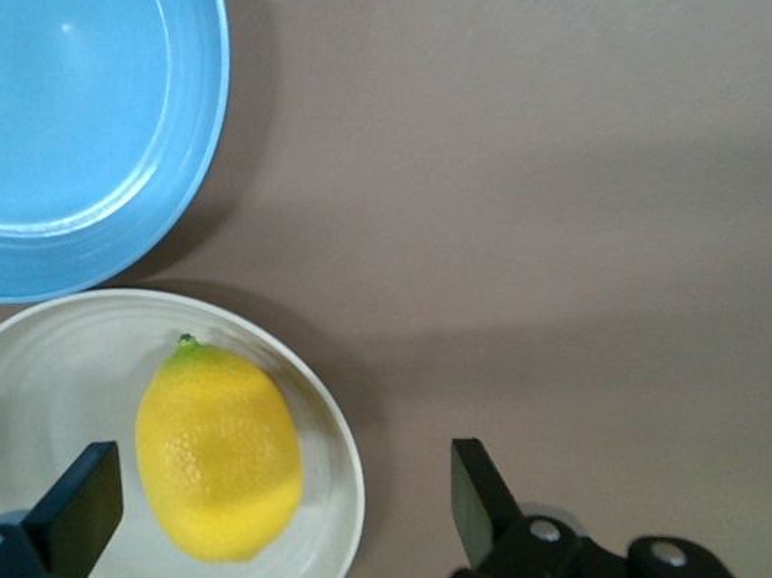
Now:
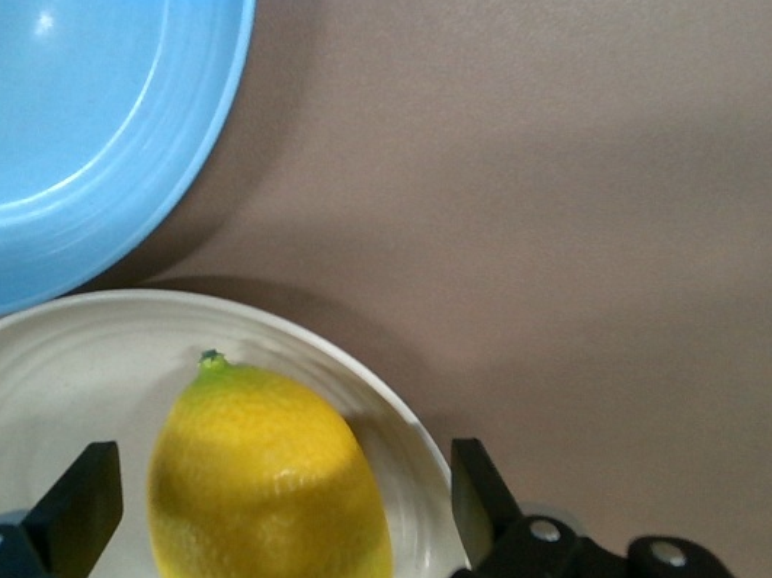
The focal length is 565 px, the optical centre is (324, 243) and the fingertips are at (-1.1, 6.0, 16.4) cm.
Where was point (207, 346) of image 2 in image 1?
[184, 330]
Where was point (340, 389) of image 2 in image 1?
[278, 367]
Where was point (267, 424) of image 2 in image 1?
[220, 386]
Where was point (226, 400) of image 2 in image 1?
[193, 368]
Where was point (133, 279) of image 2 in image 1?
[138, 277]
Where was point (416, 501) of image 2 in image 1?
[329, 451]
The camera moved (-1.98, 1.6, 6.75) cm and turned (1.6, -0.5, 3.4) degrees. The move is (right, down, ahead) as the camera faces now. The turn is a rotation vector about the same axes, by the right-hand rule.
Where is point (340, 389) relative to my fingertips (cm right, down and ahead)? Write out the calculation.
Same point in image 1: (278, 367)
Lens distortion: small
With the camera's turn undone = (278, 367) rotated by (-1.6, 0.5, -3.4) degrees = (291, 386)
Disparity in x = 291 − 340 = -49 px
Pixels from centre = 291 − 324 = -33 px
Depth = (focal length × move right − pixels from centre × move ahead) ÷ disparity = (565 × (-1.98) − (-33) × 6.75) ÷ (-49) = (-1118.7 − (-222.75)) ÷ (-49) = -895.95 ÷ (-49) = 18.3 cm
Right of the camera = (x − centre x) × depth ÷ focal length = (340 − 324) × 18.3 ÷ 565 = 0.5 cm
Down from the camera = (y − centre y) × depth ÷ focal length = (389 − 243) × 18.3 ÷ 565 = 4.7 cm
Offset = (right, down, depth) − fingertips = (0.5, 4.7, 18.3) − (-1.1, 6.0, 16.4) = (1.6, -1.3, 1.9) cm
If I closed now, would that point be between the fingertips? no
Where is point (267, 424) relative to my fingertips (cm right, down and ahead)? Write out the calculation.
Same point in image 1: (220, 386)
Lens distortion: small
With the camera's turn undone = (220, 386) rotated by (-1.6, 0.5, -3.4) degrees = (233, 409)
Disparity in x = 233 − 267 = -34 px
Pixels from centre = 233 − 324 = -91 px
Depth = (focal length × move right − pixels from centre × move ahead) ÷ disparity = (565 × (-1.98) − (-91) × 6.75) ÷ (-34) = (-1118.7 − (-614.25)) ÷ (-34) = -504.45 ÷ (-34) = 14.8 cm
Right of the camera = (x − centre x) × depth ÷ focal length = (267 − 324) × 14.8 ÷ 565 = -1.5 cm
Down from the camera = (y − centre y) × depth ÷ focal length = (424 − 243) × 14.8 ÷ 565 = 4.7 cm
Offset = (right, down, depth) − fingertips = (-1.5, 4.7, 14.8) − (-1.1, 6.0, 16.4) = (-0.4, -1.3, -1.6) cm
If I closed now, would that point be between the fingertips? maybe
